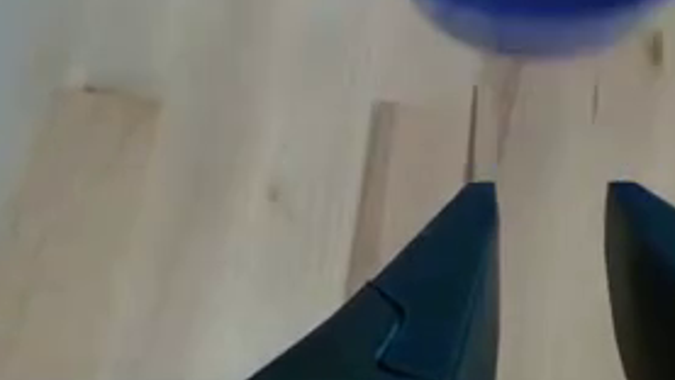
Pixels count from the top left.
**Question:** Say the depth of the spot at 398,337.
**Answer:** 67mm

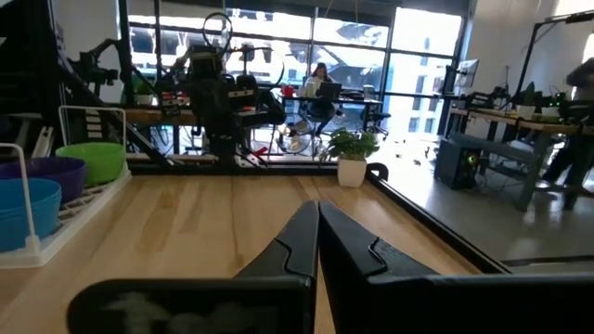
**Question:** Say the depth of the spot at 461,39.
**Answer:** 4762mm

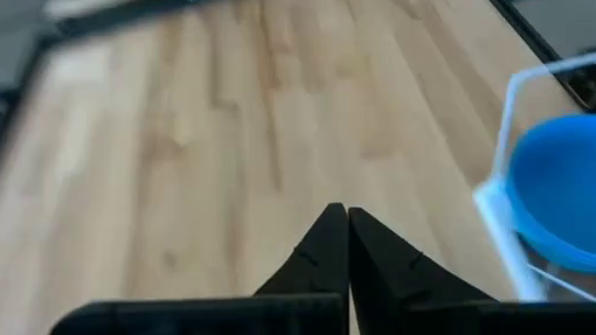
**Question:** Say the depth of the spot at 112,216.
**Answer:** 443mm

